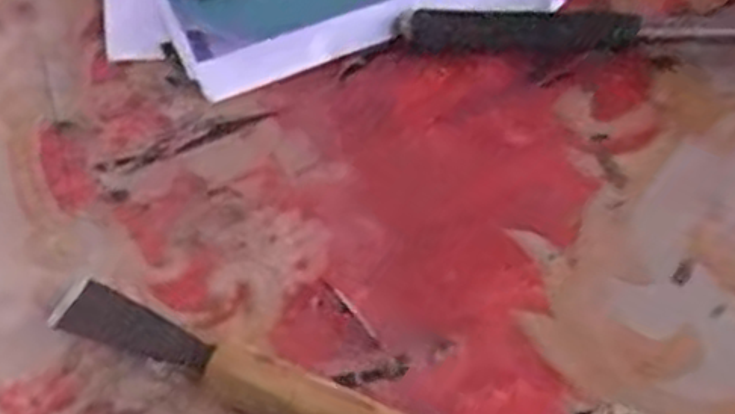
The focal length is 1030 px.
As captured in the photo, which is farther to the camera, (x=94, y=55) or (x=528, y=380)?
(x=94, y=55)

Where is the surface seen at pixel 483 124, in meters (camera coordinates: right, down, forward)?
(0.069, -0.049, 0.617)

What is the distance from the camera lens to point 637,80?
24.82 inches

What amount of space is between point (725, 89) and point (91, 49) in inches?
15.45

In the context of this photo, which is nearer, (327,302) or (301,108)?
(327,302)

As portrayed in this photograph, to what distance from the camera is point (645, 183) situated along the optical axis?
0.594m

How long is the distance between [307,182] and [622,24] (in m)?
0.222

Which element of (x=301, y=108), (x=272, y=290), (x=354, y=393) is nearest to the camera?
(x=354, y=393)

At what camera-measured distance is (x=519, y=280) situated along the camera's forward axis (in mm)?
570

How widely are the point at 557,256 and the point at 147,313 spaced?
0.226 meters

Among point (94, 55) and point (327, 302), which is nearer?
point (327, 302)

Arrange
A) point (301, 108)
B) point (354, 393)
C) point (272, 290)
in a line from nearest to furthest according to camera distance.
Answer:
point (354, 393), point (272, 290), point (301, 108)

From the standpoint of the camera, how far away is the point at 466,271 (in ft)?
1.870

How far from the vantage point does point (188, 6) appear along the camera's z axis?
63.6 centimetres

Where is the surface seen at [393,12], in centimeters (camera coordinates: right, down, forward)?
(1.6, -11.9, 63.8)

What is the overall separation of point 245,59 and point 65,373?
0.217 m

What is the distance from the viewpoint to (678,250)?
564 mm

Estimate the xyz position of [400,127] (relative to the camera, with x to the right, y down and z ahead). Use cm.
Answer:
(1.9, -4.7, 61.8)

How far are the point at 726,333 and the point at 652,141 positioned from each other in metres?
0.128

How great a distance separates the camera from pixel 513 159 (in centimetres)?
60.5

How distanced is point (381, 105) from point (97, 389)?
234 mm

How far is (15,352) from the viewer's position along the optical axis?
53.3 centimetres

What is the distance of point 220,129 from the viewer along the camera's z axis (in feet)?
2.036
